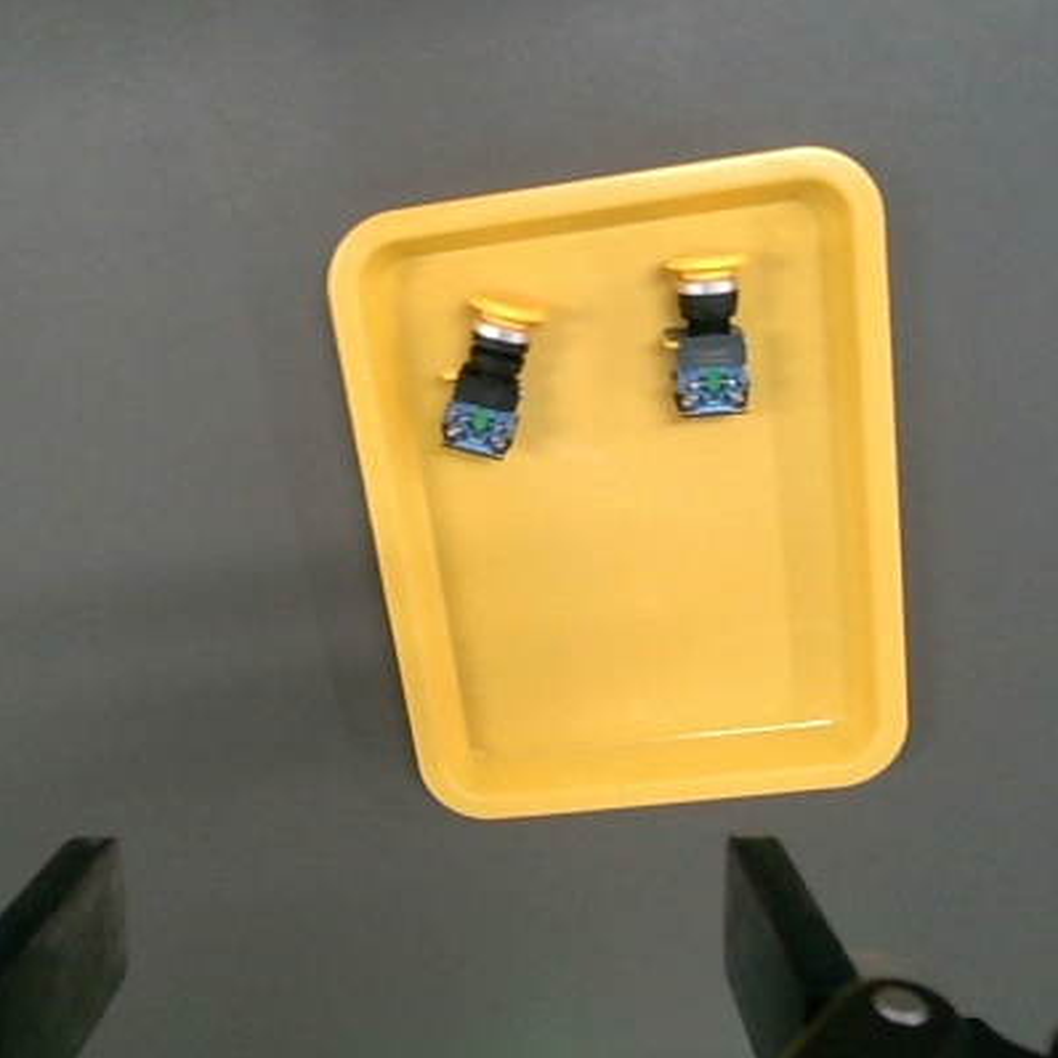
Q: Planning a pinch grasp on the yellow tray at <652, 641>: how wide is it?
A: It measures about 0.268 m.
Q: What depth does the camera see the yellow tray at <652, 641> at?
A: Roughly 0.570 m.
